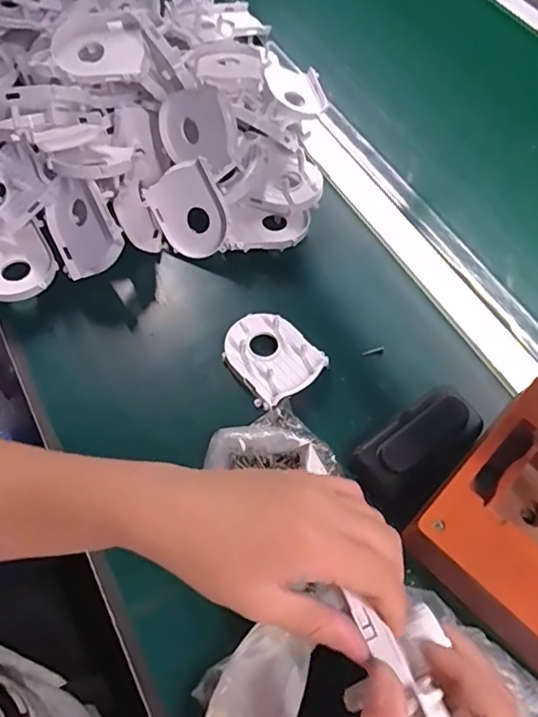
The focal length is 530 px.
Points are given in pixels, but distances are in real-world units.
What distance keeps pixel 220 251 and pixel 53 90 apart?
0.186 m

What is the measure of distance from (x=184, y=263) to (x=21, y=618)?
35.3 cm

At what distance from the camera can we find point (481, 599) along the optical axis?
34.4 cm

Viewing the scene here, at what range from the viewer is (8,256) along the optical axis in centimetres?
45.3

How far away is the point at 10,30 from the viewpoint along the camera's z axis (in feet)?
1.786

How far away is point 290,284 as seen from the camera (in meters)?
0.489

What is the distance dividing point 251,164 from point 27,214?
0.656 feet

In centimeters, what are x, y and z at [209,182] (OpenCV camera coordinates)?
(-5.2, -15.4, 46.5)

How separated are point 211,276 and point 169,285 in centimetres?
3.9

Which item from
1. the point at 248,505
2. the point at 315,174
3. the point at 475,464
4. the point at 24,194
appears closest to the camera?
the point at 248,505

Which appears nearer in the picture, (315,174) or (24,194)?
(24,194)

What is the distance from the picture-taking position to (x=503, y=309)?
0.482m

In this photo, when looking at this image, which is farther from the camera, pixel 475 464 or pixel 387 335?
pixel 387 335

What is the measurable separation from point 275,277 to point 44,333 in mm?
206

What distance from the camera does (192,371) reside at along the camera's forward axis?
44.5 cm

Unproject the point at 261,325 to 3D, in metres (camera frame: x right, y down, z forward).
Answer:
(-0.007, -0.028, 0.448)

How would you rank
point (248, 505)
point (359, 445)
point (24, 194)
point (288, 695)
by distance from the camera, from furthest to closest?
point (24, 194)
point (359, 445)
point (288, 695)
point (248, 505)

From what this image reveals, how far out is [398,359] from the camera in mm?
450

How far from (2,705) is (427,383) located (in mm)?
343

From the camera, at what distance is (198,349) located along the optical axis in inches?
17.83

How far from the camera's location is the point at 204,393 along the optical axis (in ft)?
1.424

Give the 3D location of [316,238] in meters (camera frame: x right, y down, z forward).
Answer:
(0.046, -0.116, 0.516)

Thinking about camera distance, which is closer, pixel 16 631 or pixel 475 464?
pixel 475 464
